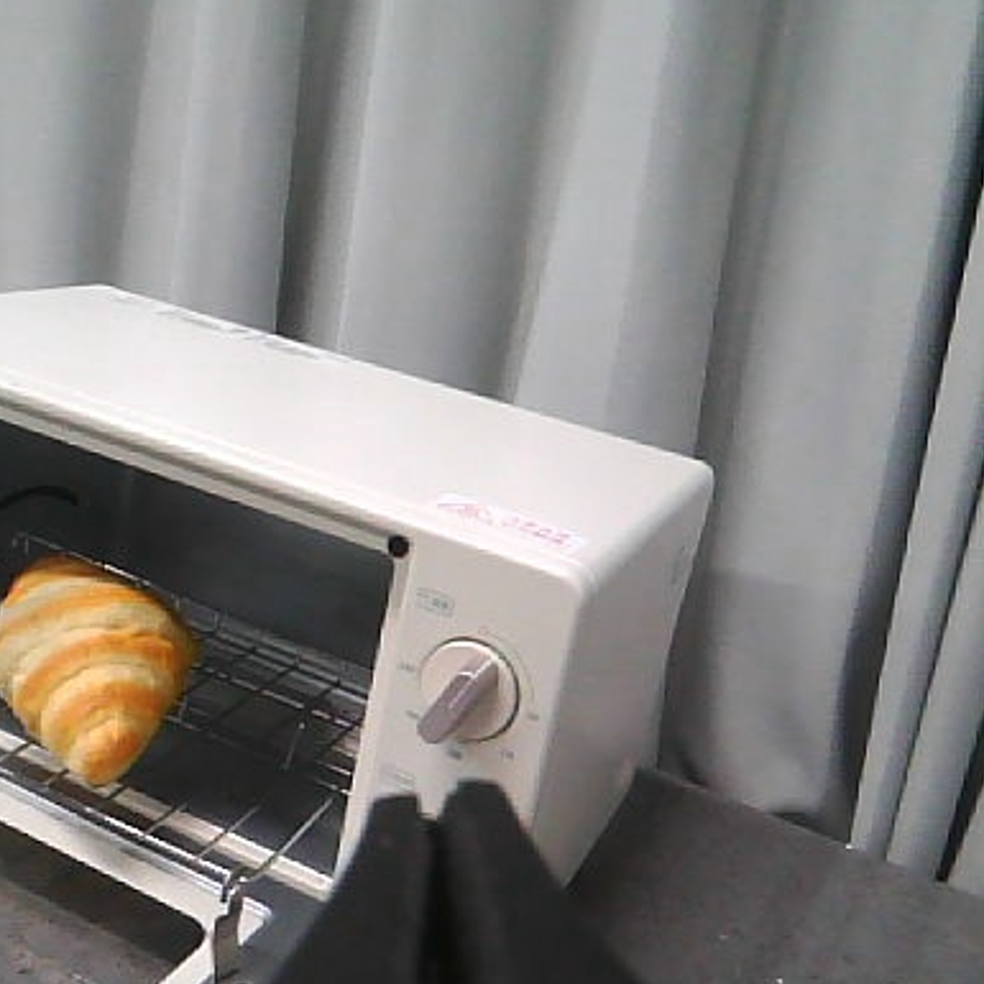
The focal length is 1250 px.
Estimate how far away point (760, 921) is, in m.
0.607
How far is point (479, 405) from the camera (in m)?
0.605
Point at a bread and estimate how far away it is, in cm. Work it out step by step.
Position in the image: (83, 650)
Opposite edges: (32, 735), (132, 586)
Apparent size = sqrt((132 - 32)**2 + (735 - 586)**2) = 179 px
Physical size ~ 7.1 cm
Distance = focal length * physical size / apparent size = 1250 * 7.1 / 179 = 49.6 cm
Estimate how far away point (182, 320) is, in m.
0.658
